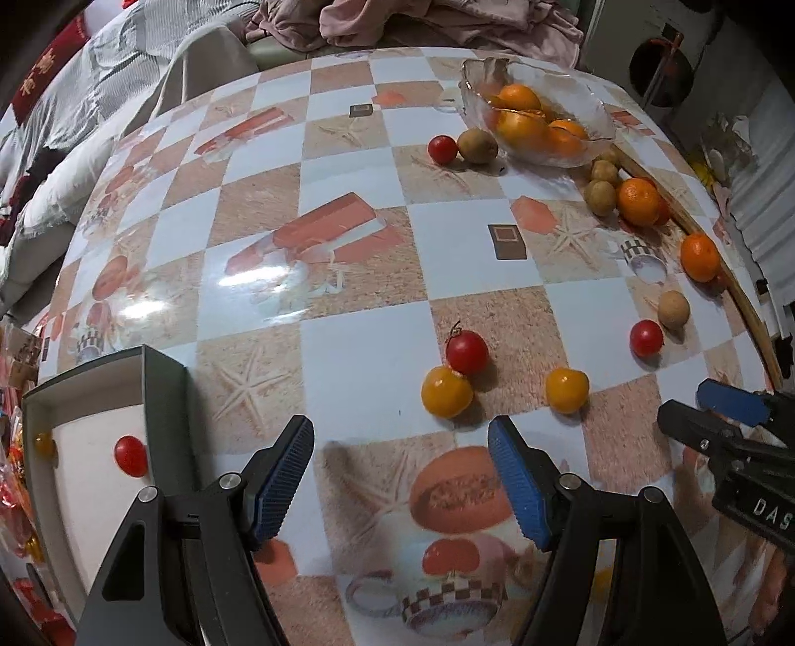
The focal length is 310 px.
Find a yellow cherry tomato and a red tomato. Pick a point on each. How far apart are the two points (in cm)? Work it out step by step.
Yellow cherry tomato: at (448, 393), depth ≈ 12.1 cm
Red tomato: at (442, 149), depth ≈ 17.2 cm
Gap across the image ≈ 14.6 cm
Depth gap = 17.2 - 12.1 = 5.1 cm
Straight-line distance = sqrt(gap across the image^2 + depth gap^2) = sqrt(14.6^2 + 5.1^2) = 15.5 cm
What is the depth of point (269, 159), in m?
0.192
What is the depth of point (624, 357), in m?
0.141
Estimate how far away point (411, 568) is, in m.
0.112
